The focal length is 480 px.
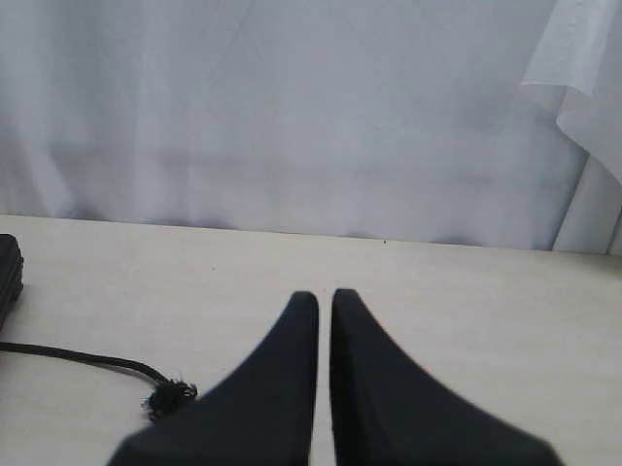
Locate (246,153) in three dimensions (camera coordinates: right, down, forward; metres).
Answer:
(-0.092, -0.086, 0.689)

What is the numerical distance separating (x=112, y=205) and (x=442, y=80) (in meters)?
0.510

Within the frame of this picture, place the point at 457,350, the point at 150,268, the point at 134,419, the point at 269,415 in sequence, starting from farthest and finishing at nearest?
the point at 150,268, the point at 457,350, the point at 134,419, the point at 269,415

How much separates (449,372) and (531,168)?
361mm

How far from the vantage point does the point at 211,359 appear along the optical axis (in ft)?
1.492

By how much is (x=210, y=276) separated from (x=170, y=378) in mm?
184

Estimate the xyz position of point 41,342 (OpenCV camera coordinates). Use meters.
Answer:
(-0.255, 0.122, 0.460)

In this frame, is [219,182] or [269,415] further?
[219,182]

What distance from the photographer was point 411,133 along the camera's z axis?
671 millimetres

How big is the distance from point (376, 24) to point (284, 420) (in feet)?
2.027

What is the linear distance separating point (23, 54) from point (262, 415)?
724 mm

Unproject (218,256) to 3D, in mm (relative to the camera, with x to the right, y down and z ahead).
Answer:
(-124, 58, 649)

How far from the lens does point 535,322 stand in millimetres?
562

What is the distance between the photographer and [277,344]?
0.088 metres

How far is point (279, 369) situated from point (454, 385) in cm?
41.8

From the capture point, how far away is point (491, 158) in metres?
0.684

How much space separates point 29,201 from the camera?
72.7cm

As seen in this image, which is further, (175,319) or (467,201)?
(467,201)

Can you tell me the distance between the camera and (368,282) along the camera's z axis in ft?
2.024

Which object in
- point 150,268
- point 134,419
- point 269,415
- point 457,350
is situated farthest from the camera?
point 150,268

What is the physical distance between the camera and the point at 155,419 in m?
0.383

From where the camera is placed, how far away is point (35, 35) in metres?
0.627

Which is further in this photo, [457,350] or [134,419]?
[457,350]
